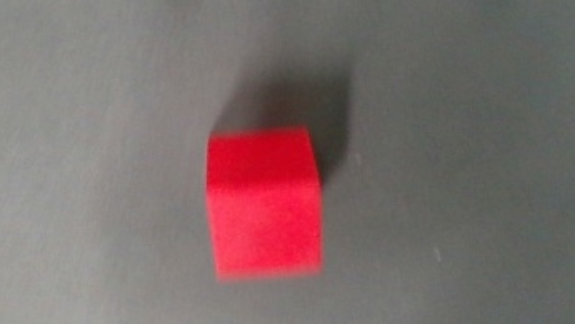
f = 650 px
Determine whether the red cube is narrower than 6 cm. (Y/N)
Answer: Y
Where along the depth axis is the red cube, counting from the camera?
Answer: about 19.3 cm
